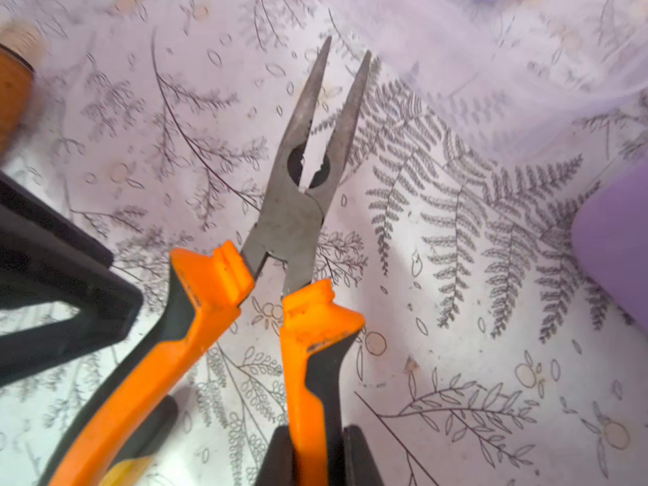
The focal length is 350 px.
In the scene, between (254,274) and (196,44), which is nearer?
(254,274)

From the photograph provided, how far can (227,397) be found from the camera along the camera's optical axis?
132 mm

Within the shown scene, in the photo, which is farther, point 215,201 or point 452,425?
point 215,201

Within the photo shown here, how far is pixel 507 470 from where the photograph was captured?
0.398ft

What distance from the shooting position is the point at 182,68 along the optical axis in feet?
0.569

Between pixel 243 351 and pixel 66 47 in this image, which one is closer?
pixel 243 351

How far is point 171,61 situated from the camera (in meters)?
0.175

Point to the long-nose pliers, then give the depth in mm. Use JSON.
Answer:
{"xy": [290, 228], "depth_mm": 91}

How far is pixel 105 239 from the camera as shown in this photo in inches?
5.96

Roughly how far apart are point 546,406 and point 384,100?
0.134 m

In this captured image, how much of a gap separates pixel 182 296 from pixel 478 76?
6.21 inches

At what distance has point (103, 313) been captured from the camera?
89mm

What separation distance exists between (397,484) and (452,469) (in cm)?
2.0

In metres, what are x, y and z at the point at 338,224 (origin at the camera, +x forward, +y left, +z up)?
(0.148, -0.006, 0.007)

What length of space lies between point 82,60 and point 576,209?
0.242 metres

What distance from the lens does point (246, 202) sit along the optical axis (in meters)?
0.153

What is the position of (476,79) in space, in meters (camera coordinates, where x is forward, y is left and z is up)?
(0.163, -0.070, 0.071)

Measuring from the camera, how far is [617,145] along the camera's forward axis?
0.497 ft
